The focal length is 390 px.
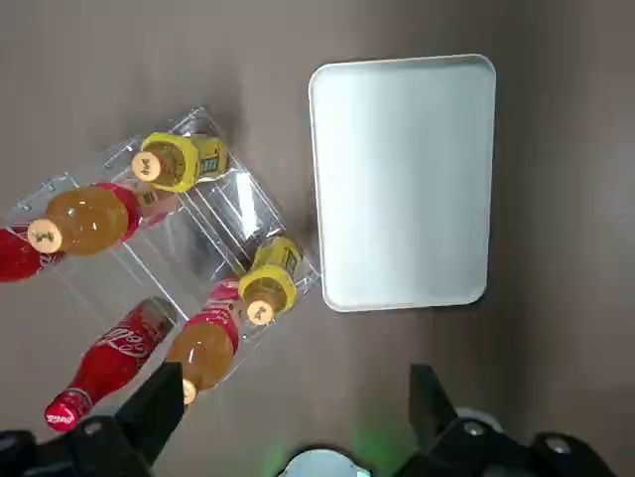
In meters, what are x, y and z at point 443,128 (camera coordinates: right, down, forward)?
(0.183, -0.171, 0.569)

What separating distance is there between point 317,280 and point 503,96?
393 mm

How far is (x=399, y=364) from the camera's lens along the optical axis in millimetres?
672

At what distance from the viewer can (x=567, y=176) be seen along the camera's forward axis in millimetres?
585

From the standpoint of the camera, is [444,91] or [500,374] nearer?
[444,91]

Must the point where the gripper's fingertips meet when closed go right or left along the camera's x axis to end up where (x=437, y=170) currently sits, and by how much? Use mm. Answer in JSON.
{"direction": "right", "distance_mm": 187}

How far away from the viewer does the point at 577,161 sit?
57.9 centimetres

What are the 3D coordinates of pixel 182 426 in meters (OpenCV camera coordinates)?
(-0.255, 0.340, 0.711)

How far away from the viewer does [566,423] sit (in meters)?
0.701

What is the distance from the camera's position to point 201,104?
1.848 feet

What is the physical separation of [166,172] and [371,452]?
24.69 inches

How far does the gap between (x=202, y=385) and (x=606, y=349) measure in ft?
2.224

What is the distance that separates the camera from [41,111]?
56.6 cm

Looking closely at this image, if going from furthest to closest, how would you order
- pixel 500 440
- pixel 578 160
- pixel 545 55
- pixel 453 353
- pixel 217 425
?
1. pixel 217 425
2. pixel 453 353
3. pixel 578 160
4. pixel 545 55
5. pixel 500 440

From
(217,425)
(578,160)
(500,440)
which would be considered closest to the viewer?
(500,440)

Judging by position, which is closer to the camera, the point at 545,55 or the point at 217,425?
the point at 545,55

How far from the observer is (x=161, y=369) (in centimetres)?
13.0

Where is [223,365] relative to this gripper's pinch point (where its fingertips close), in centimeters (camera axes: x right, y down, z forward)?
(-9.0, 7.4, 24.1)

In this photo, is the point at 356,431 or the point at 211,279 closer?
the point at 211,279

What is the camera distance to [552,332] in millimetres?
654

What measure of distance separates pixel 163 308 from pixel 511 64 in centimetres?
57.8

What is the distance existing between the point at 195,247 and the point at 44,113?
0.295m

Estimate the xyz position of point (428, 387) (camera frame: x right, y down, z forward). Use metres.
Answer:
(0.033, 0.044, 0.118)

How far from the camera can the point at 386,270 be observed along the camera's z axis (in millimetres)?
627

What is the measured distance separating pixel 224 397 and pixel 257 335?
141 mm

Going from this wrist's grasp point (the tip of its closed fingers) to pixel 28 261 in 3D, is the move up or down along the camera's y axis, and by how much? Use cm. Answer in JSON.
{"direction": "up", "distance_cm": 3.4}

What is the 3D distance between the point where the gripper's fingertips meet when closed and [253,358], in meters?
0.548
